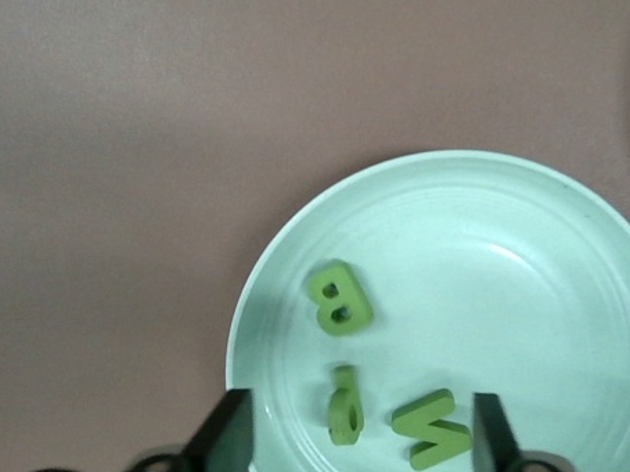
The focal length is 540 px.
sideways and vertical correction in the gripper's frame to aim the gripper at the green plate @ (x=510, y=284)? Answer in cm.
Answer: 6.3 centimeters to the right / 2.8 centimeters up
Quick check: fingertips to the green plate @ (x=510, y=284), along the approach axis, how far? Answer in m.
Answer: Approx. 0.086 meters
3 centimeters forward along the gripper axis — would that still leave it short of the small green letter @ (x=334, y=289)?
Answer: Yes
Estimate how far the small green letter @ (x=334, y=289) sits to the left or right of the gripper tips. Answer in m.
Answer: 0.018 meters to the left
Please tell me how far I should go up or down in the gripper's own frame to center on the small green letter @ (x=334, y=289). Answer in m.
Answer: 0.027 meters up
